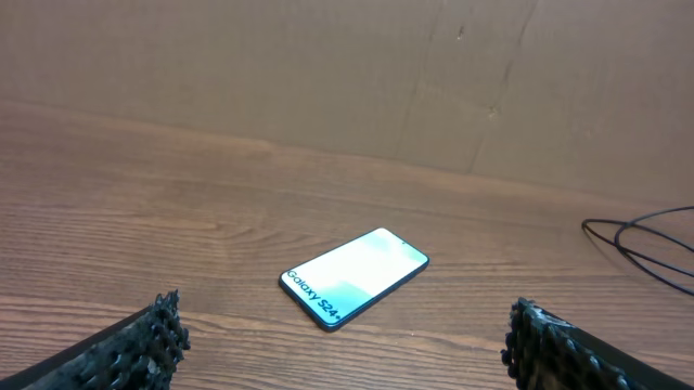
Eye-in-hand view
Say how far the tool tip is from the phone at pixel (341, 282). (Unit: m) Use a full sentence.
The gap from the gripper tips to the phone at pixel (341, 282) is around 0.244m.
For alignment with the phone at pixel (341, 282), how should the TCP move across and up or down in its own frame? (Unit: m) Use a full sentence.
To center the phone at pixel (341, 282) on the tool axis, the gripper moves 0.006m left and 0.149m down.
